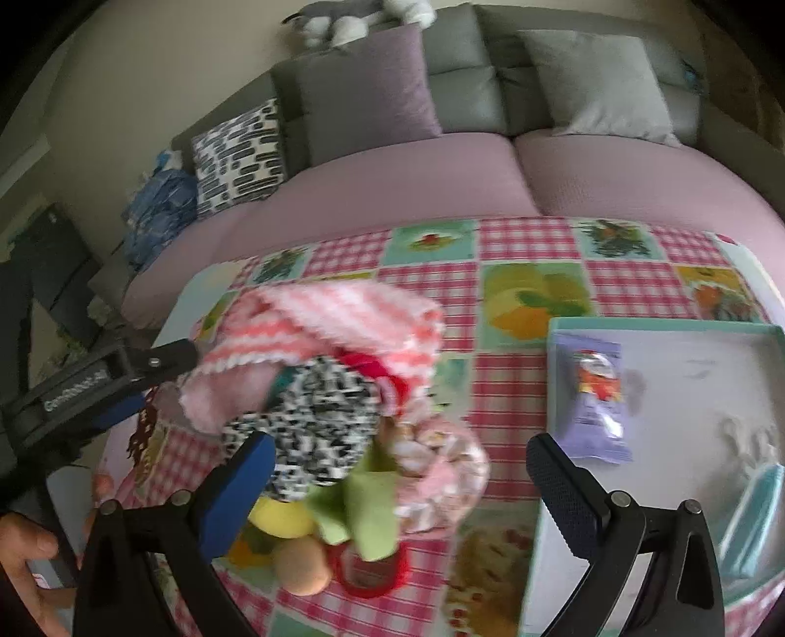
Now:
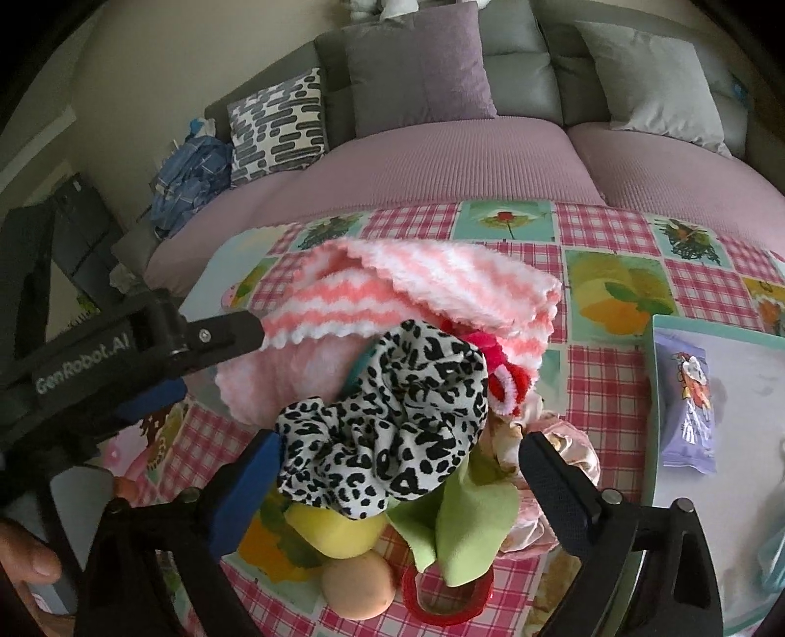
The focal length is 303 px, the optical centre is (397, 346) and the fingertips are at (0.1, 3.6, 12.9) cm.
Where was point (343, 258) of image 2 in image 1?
[261, 303]
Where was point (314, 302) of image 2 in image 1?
[243, 337]
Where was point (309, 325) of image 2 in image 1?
[238, 355]
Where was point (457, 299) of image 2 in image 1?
[343, 327]
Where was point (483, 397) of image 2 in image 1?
[373, 409]
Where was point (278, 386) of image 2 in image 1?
[225, 403]
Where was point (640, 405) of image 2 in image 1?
[543, 403]
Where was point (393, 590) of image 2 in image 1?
[327, 567]
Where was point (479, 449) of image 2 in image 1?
[381, 446]
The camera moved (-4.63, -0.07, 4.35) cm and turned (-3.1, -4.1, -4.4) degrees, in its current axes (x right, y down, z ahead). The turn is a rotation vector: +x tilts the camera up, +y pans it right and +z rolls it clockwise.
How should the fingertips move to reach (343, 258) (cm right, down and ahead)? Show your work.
In image 1: (261, 303)
Lens distortion: too large to triangulate
Depth by eye ≈ 14.7 cm
Right of the camera ≈ -2.8 cm
Down from the camera ≈ -4.4 cm
From the fingertips = (right, down, depth) - fingertips = (-2.8, -4.4, 14.7) - (0.1, 3.6, 12.9) = (-2.9, -8.0, 1.8) cm
Is that point where the fingertips would close? no
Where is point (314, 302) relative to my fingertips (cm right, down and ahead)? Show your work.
In image 1: (243, 337)
Lens distortion: too large to triangulate
Depth by eye ≈ 13.7 cm
Right of the camera ≈ -3.9 cm
Down from the camera ≈ -2.1 cm
From the fingertips = (right, down, depth) - fingertips = (-3.9, -2.1, 13.7) - (0.1, 3.6, 12.9) = (-4.0, -5.7, 0.8) cm
Is that point where the fingertips would close? no
